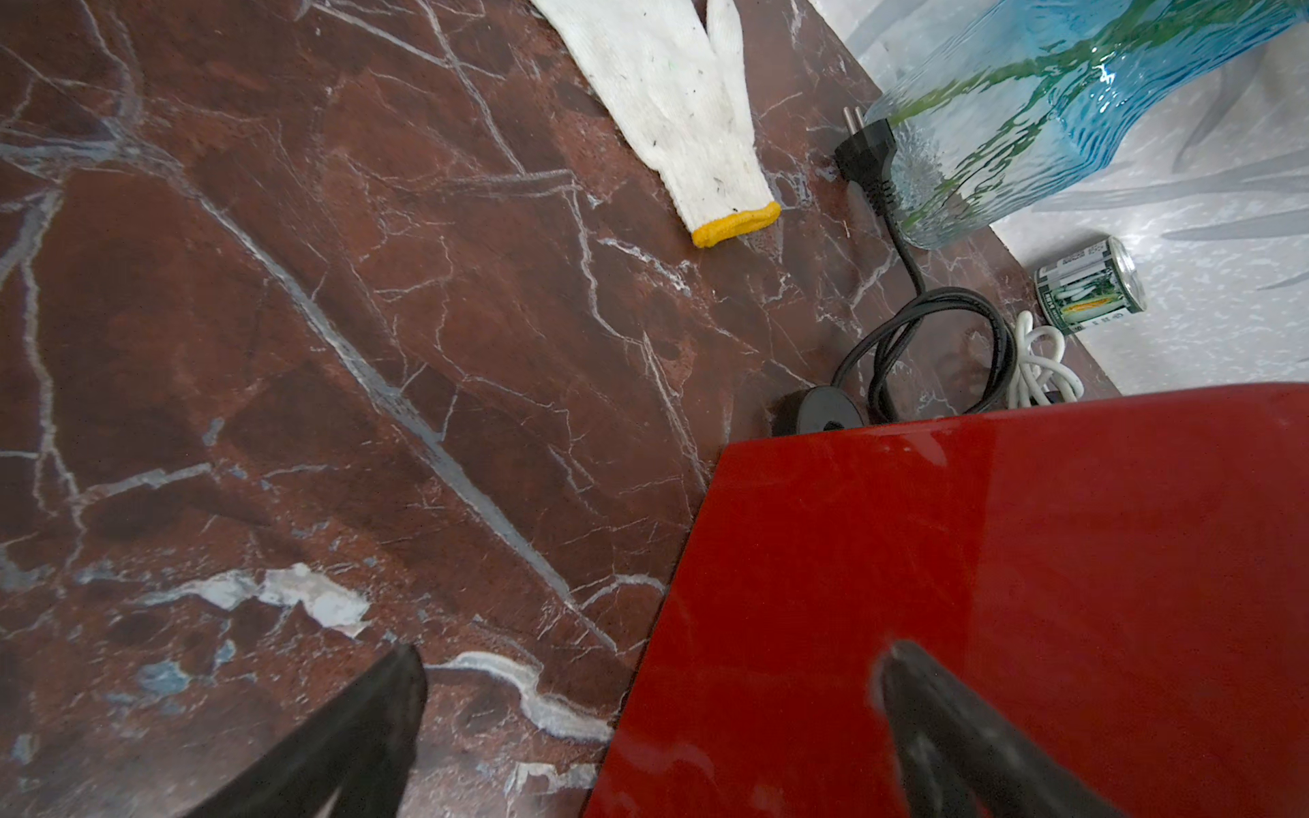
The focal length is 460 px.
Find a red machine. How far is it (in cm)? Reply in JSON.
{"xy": [1079, 547], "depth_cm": 11.3}
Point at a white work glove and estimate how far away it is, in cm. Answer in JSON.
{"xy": [661, 66], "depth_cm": 25.4}
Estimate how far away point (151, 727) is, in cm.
12.4
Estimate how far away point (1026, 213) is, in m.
0.470
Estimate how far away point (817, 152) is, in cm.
32.9
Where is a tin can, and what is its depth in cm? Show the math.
Position in the image: (1088, 288)
Opposite edges: (1076, 252), (1101, 323)
Apparent size = sqrt((1101 - 1076)**2 + (323 - 252)**2) = 75 px
True size ~ 7.1 cm
Depth = focal length * true size / apparent size = 460 * 7.1 / 75 = 43.5 cm
